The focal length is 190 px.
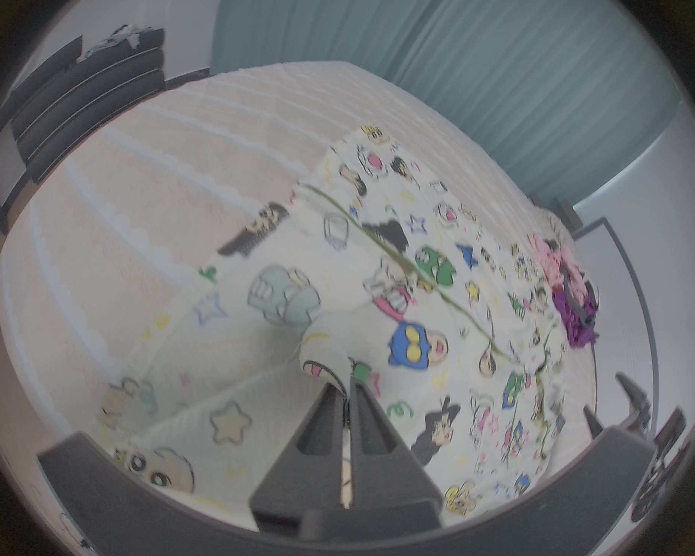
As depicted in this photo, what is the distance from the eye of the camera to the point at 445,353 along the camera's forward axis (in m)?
0.153

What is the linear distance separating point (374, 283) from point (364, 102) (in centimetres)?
48.1

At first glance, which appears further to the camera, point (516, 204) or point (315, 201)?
point (516, 204)

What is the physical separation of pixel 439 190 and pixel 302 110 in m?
0.259

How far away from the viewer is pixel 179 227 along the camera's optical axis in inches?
4.52

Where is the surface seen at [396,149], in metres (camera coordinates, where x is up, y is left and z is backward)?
(0.211, -0.080, -0.276)

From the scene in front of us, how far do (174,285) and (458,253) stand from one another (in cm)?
28.4

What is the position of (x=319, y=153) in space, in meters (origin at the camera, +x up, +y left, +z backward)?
(0.151, 0.034, -0.207)

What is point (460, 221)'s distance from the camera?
26.2 centimetres

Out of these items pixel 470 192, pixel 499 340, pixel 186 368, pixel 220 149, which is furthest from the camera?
pixel 470 192

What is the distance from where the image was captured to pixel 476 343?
17.2 centimetres

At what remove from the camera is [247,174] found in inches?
6.18

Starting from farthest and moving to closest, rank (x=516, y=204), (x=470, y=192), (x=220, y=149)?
(x=516, y=204) → (x=470, y=192) → (x=220, y=149)

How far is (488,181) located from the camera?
491 millimetres

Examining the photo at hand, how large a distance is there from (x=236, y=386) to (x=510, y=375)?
27.9 cm

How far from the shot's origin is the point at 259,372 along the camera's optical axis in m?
0.098

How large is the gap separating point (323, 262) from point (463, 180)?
1.372ft

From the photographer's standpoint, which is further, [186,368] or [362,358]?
[362,358]

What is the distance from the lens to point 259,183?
158 mm

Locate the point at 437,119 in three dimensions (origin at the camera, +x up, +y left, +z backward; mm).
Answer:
(679, -387, -633)

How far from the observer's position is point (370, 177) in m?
0.215
